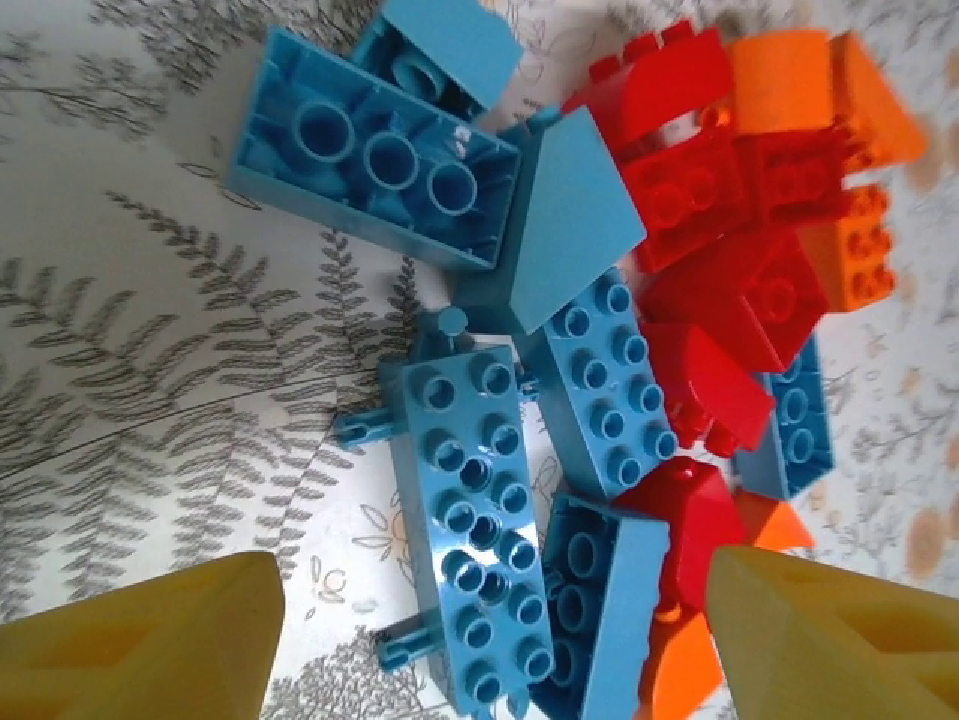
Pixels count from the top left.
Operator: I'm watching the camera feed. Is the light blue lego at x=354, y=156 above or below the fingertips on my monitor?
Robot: In the photo, the light blue lego at x=354, y=156 is above the fingertips.
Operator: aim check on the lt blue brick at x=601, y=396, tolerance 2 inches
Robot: Yes
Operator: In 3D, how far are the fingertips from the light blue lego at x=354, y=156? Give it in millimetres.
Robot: The fingertips are 94 millimetres from the light blue lego at x=354, y=156.
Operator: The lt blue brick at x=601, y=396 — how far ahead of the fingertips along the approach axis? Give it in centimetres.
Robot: 8.0 centimetres forward.
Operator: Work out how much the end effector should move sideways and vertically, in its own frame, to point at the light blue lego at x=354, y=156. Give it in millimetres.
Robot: The alignment correction needed for the light blue lego at x=354, y=156 in the end effector's frame is 32 millimetres left and 56 millimetres up.
